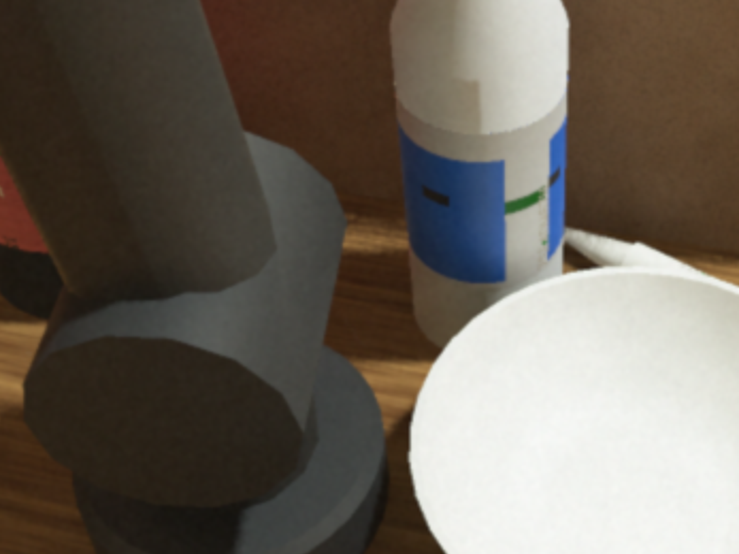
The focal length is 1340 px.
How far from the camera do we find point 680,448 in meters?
0.481

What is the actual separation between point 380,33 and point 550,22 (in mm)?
113

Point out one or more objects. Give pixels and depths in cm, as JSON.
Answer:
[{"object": "bowl", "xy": [646, 461], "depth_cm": 47.9}]

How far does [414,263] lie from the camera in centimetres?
51.2

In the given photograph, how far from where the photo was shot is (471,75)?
424mm

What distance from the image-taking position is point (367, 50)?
1.752 ft

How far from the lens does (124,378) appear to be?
0.377 metres

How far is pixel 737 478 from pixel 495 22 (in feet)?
0.608

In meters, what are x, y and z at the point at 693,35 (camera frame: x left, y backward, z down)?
(-0.119, -0.481, -0.089)

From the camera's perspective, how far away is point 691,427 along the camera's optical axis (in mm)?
486

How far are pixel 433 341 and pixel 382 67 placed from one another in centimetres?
11.2

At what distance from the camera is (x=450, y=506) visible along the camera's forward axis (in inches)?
17.53

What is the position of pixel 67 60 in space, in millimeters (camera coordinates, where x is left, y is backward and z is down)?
(69, -316, -50)

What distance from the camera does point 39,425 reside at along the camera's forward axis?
0.397m
